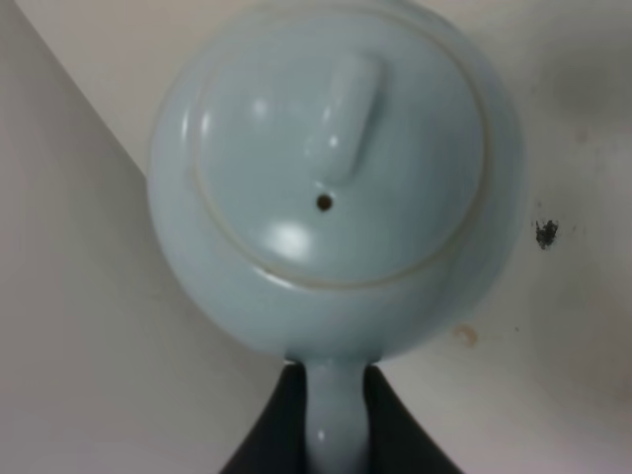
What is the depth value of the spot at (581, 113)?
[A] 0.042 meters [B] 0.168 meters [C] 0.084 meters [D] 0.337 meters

B

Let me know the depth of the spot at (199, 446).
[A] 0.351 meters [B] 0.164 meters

A

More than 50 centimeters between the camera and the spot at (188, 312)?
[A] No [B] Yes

A

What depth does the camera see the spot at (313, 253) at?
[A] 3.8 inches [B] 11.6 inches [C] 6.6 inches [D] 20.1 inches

A

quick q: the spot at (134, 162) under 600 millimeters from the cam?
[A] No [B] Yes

B

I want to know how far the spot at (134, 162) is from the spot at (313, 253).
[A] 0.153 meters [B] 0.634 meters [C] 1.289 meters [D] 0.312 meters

D

